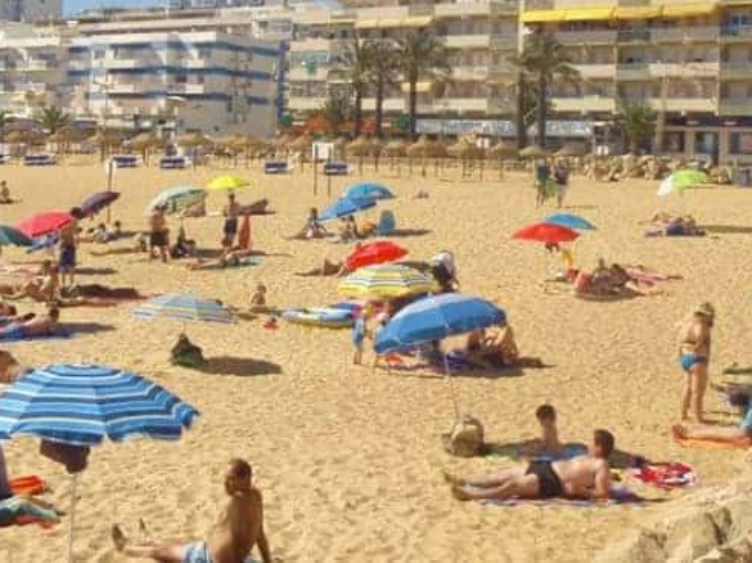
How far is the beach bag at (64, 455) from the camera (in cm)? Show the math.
Edges: (39, 452), (88, 459)
Real span: about 31.0 cm
Span in the image = sqrt((88 - 39)^2 + (459 - 452)^2) = 49 px
Focal length: about 1130 px
Depth = focal length * real span / span in the image = 1130 * 31.0 / 49 = 714.9 cm
